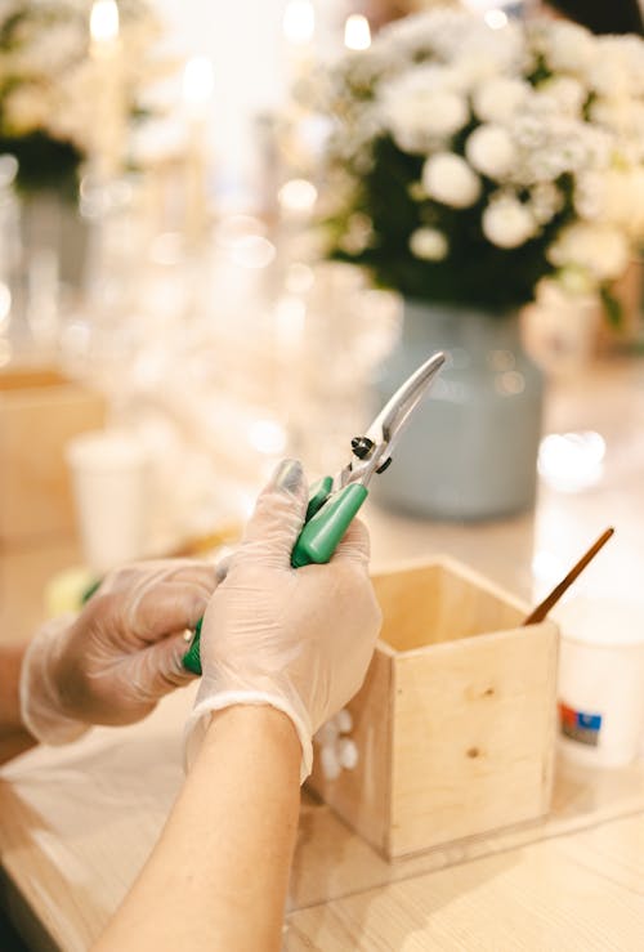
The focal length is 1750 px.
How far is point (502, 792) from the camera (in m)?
0.943
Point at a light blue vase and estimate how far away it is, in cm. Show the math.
Position in the image: (464, 416)
Opposite edges: (461, 519), (466, 308)
Size in the image = √((466 − 461)² + (519 − 308)²) = 211 px
Real size ≈ 17.5 cm
Depth = focal length × real size ÷ size in the image = 1750 × 17.5 ÷ 211 = 145.1 cm
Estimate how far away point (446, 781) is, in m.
0.924
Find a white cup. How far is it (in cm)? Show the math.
Position in the image: (111, 496)
Opposite edges: (106, 430), (116, 564)
Size in the image = √((116 − 106)² + (564 − 430)²) = 134 px
Real size ≈ 10.7 cm
Depth = focal length × real size ÷ size in the image = 1750 × 10.7 ÷ 134 = 139.7 cm
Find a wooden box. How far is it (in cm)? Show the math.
Position in the image: (448, 715)
Opposite edges: (420, 849), (479, 576)
Size in the image = √((479 − 420)² + (849 − 576)²) = 279 px
Real size ≈ 14.8 cm
Depth = focal length × real size ÷ size in the image = 1750 × 14.8 ÷ 279 = 92.8 cm
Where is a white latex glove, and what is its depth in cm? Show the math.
Position in the image: (286, 622)
Opposite edges: (299, 465), (302, 780)
Size in the image = √((302 − 299)² + (780 − 465)²) = 315 px
Real size ≈ 15.5 cm
Depth = focal length × real size ÷ size in the image = 1750 × 15.5 ÷ 315 = 86.1 cm
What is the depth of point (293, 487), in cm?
89.9
